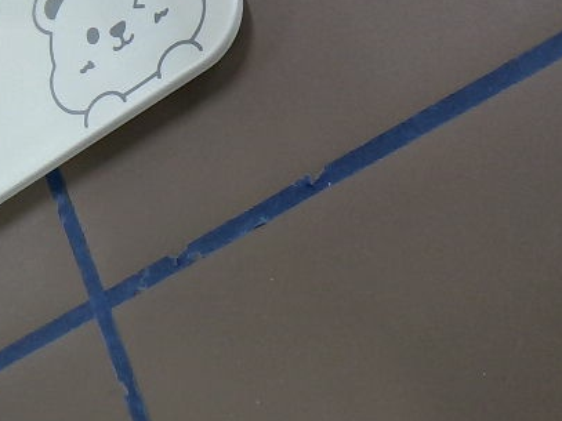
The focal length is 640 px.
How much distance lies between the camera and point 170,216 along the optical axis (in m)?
0.325

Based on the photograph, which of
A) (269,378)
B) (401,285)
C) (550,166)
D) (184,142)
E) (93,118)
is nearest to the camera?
(550,166)

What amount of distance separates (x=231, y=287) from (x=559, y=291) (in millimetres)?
148

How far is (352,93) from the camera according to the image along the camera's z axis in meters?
0.290

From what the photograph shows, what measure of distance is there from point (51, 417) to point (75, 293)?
66 mm

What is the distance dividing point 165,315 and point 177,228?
4.3 cm

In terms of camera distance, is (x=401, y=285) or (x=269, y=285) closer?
(x=401, y=285)

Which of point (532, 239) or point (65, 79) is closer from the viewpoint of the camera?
point (532, 239)

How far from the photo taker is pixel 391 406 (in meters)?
0.272

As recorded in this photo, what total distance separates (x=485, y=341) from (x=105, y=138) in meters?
0.217

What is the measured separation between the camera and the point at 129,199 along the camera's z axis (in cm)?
33.6

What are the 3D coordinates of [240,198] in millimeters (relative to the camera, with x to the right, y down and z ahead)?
(-19, -6, 309)

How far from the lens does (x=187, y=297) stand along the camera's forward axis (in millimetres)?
317

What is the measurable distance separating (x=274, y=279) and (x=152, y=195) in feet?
0.262

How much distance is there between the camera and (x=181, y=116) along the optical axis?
327 mm

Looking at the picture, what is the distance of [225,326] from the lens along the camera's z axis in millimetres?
307

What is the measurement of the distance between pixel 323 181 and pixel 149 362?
126mm

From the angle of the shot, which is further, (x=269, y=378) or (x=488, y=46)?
(x=269, y=378)

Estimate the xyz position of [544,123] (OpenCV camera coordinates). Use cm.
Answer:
(10.8, -3.6, 25.4)

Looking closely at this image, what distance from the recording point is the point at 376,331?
0.277 metres

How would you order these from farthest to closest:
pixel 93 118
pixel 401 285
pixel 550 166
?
pixel 93 118 > pixel 401 285 > pixel 550 166

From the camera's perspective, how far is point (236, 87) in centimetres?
31.5

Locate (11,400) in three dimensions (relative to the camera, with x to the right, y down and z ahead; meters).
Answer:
(-0.144, 0.102, 0.357)
